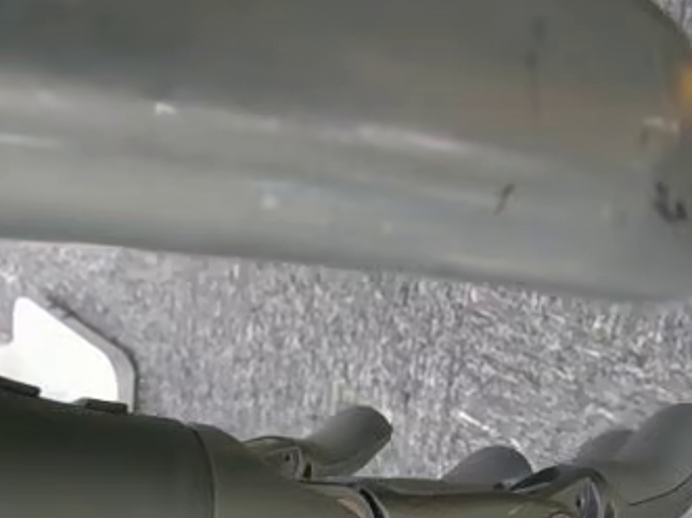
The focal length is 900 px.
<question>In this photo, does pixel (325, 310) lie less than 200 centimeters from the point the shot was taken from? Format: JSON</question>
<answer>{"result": true}</answer>
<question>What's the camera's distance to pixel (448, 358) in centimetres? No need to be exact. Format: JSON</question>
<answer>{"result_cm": 86}</answer>
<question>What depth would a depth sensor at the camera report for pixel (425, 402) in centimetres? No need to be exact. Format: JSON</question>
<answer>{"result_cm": 89}</answer>
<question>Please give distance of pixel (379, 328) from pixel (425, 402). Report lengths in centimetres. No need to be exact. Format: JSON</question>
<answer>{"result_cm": 9}</answer>
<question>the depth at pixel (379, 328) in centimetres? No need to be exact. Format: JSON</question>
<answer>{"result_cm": 92}</answer>
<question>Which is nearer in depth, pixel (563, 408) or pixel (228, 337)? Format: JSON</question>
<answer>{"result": "pixel (563, 408)"}</answer>
